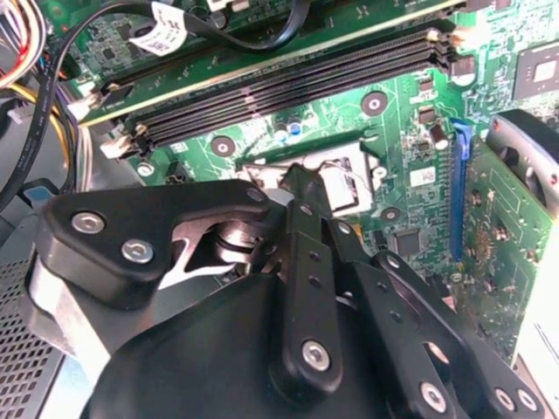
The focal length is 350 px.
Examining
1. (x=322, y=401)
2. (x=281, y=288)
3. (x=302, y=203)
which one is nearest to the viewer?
(x=322, y=401)

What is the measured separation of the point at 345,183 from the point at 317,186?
0.042 meters

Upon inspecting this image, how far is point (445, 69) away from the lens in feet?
0.434

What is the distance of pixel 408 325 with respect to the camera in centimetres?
8.2

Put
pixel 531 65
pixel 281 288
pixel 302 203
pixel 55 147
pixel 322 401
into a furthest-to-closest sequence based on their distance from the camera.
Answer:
1. pixel 55 147
2. pixel 531 65
3. pixel 302 203
4. pixel 281 288
5. pixel 322 401

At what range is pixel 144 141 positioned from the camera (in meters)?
0.161

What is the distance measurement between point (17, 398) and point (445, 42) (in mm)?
204

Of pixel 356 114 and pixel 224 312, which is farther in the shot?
pixel 356 114

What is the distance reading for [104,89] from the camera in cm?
14.0

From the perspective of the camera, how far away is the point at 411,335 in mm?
79

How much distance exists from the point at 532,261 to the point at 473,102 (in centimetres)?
7.6

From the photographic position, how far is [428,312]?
102mm

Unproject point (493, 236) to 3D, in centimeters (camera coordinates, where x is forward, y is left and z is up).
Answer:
(15.9, -10.0, -1.4)

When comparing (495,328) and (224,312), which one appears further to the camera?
(495,328)

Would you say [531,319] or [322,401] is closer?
[322,401]

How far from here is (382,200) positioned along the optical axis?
0.663 feet

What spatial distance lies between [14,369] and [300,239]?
0.413 ft

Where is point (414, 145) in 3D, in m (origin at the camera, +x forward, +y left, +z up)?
(0.176, -0.069, 0.032)

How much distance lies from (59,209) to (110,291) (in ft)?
0.067

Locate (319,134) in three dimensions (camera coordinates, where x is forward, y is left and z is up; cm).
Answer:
(17.2, -2.0, 3.6)

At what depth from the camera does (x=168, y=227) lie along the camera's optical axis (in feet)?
0.271

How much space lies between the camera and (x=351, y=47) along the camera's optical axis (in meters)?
0.141

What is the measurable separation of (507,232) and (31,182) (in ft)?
0.820
